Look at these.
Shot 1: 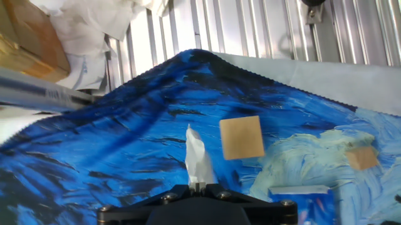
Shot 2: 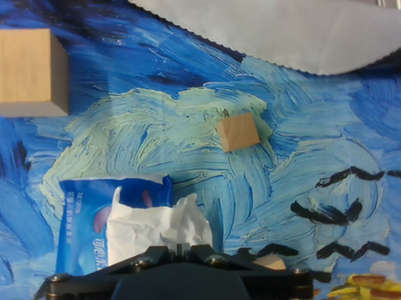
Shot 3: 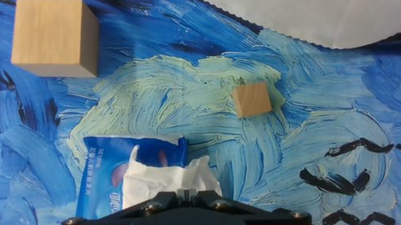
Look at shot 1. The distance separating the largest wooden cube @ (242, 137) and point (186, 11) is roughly 24.3 centimeters.
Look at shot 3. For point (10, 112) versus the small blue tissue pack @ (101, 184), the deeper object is point (10, 112).
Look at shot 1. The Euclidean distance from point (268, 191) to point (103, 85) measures 32.2 centimeters.
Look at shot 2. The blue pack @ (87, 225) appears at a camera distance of 29.0 centimeters.
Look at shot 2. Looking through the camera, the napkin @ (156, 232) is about 29.0 centimeters away.
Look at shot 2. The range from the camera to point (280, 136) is 36.8 centimeters.
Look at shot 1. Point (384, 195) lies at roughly 45.5 centimeters from the camera.
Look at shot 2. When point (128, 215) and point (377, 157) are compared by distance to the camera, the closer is point (128, 215).
